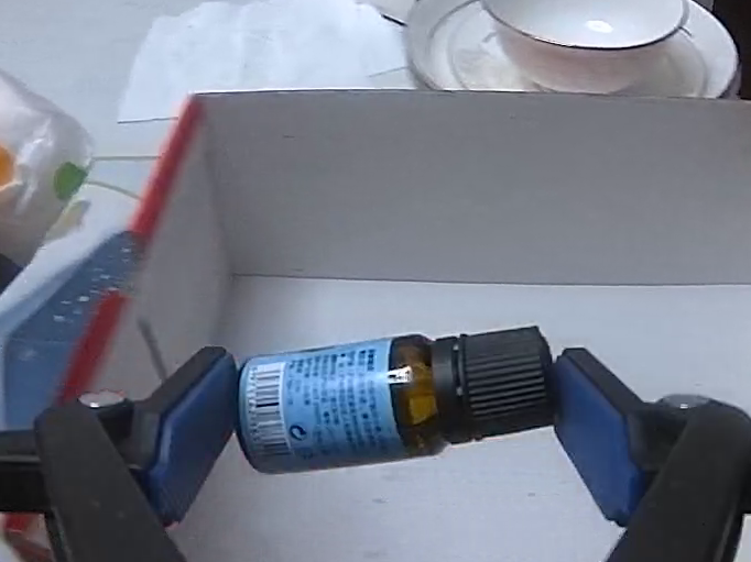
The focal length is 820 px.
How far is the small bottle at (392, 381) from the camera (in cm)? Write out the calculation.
True size ≈ 2.1 cm
Endpoints: (386, 340), (404, 457)
Size in the image = √((404 - 386)² + (457 - 340)²) = 118 px
Distance from the camera = focal length × true size / size in the image = 820 × 2.1 / 118 = 14.6 cm
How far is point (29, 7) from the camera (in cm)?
66.9
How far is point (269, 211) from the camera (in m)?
0.376
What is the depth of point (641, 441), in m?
0.101
